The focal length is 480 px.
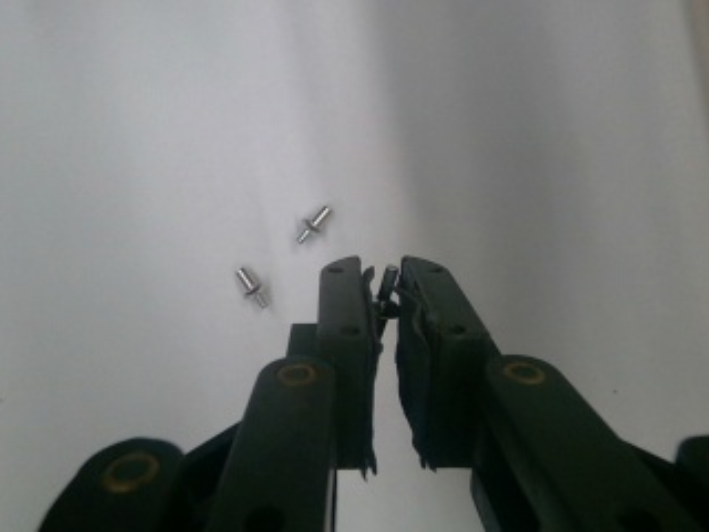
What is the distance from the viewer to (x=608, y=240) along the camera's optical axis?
187mm

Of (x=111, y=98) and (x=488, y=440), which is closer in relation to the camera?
(x=488, y=440)

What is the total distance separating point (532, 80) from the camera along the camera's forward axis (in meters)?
0.186

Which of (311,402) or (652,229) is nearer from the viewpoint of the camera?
(311,402)

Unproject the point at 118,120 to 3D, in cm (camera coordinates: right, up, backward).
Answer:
(-8.7, 5.4, -17.4)

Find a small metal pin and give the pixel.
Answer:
(386, 280)

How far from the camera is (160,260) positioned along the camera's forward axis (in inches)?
6.89

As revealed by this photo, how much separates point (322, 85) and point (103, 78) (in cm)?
8.1

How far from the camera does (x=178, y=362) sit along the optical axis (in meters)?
0.175

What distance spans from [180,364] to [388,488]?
0.090 meters

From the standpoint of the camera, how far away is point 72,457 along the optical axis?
0.565 ft

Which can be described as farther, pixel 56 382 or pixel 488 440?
pixel 56 382

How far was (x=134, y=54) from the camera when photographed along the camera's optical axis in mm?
175

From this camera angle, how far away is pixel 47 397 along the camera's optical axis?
0.172 m

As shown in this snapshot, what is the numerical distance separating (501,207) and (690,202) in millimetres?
74

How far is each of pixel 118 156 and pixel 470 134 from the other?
0.132 meters

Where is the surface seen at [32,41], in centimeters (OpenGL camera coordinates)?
(-11.9, 8.3, -17.2)

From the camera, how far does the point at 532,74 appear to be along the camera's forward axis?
186mm
